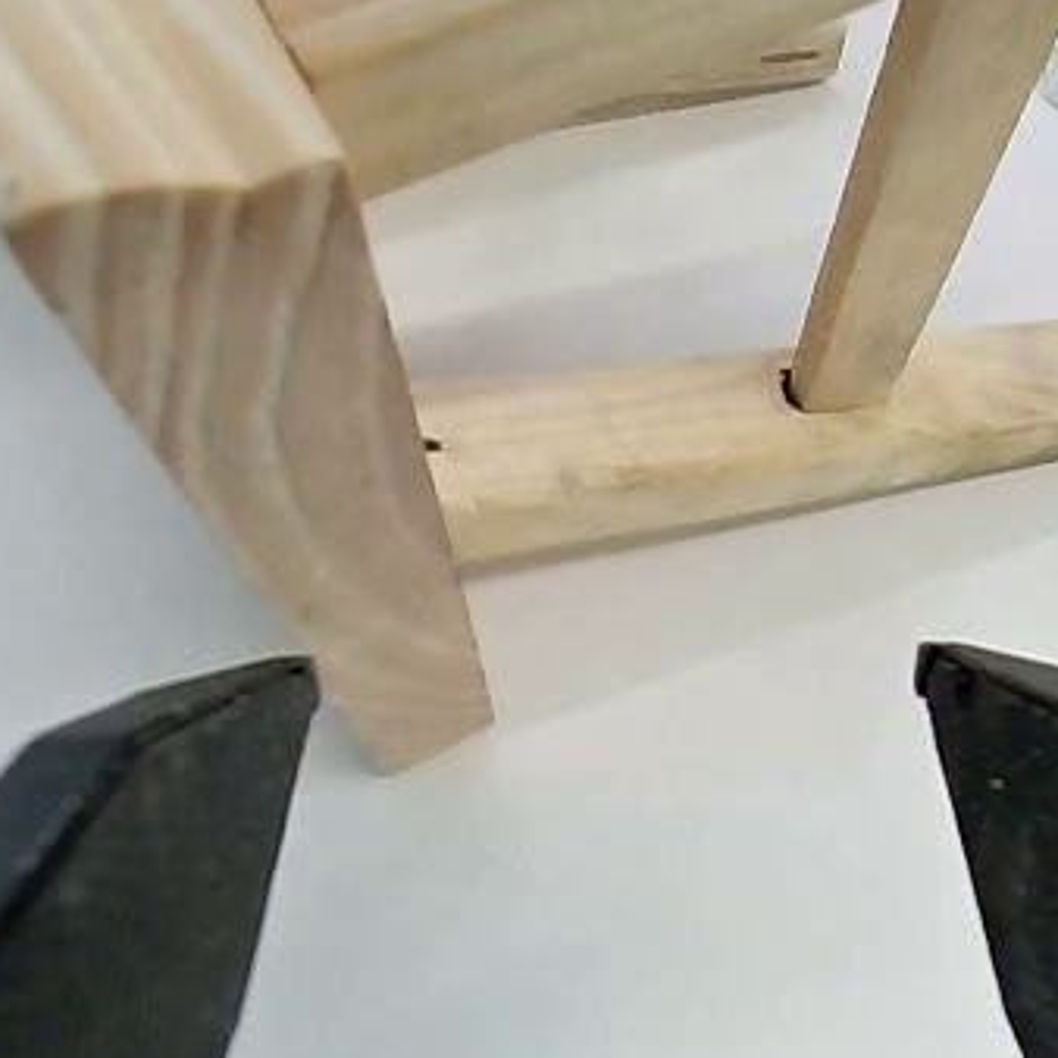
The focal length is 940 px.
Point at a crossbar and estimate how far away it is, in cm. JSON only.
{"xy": [928, 164], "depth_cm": 17.2}
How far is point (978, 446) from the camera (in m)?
0.231
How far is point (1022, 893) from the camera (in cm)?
8.0
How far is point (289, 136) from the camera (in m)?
0.078
